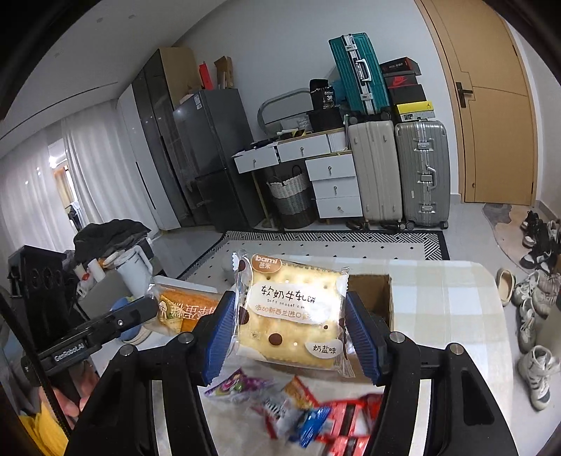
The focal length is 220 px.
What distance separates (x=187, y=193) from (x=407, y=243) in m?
2.706

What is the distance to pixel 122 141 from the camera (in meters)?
2.669

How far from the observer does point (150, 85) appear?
1937 millimetres

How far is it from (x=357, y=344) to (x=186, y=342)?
7.1 centimetres

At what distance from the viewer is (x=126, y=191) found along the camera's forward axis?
2946 mm

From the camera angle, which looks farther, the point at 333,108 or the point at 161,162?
the point at 161,162

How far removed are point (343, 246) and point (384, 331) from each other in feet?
5.575

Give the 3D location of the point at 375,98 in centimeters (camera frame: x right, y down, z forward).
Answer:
(62.3, -105.4, 122.5)

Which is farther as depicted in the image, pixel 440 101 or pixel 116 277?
pixel 440 101

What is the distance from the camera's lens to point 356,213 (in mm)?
1810

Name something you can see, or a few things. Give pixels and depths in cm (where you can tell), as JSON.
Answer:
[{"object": "cardboard box", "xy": [371, 291], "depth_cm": 40.7}, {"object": "square cracker packet", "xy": [291, 307], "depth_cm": 10.9}, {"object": "bread packet", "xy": [185, 307]}]

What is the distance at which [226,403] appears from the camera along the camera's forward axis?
32.7cm

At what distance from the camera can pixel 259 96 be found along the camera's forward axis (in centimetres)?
203.5

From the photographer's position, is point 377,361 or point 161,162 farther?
point 161,162

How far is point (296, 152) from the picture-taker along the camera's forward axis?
1699 millimetres

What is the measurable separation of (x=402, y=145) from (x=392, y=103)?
1.167 ft

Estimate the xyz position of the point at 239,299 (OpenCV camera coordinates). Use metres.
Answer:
(-0.028, 0.031, 0.113)

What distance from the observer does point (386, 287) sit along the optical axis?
38.7 centimetres
